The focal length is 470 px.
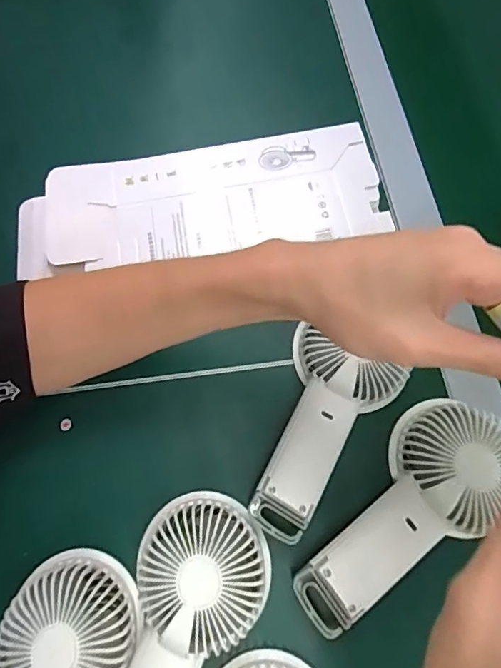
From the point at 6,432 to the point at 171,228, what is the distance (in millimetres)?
204

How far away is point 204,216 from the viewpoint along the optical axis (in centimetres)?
39.0

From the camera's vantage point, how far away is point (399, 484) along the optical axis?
1.162ft

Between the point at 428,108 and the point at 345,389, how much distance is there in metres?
0.892

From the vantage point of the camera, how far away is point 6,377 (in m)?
0.312

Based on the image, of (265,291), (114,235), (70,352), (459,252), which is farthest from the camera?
(114,235)

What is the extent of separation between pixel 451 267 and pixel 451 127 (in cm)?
96.4

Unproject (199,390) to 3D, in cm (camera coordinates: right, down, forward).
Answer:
(-4.3, 4.2, 39.6)

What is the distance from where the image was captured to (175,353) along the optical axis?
1.243ft

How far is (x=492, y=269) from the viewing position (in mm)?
197

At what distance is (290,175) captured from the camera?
39.5 cm

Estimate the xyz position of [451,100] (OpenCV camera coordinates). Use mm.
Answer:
(434, -512, 967)

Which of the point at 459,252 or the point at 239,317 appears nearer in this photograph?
the point at 459,252

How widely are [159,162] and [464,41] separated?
0.849 meters

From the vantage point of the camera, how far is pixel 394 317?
21.7cm

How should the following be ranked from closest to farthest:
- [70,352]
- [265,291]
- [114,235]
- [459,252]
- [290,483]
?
[459,252]
[265,291]
[70,352]
[290,483]
[114,235]

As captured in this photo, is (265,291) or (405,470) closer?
(265,291)

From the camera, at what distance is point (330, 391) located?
1.171 feet

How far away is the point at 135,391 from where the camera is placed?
389 mm

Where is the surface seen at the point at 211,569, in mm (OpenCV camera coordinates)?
(-26, 141, 321)

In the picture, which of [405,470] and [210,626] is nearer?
[210,626]

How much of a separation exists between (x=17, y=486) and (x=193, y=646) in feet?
0.550

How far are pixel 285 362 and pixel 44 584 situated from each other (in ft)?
0.739
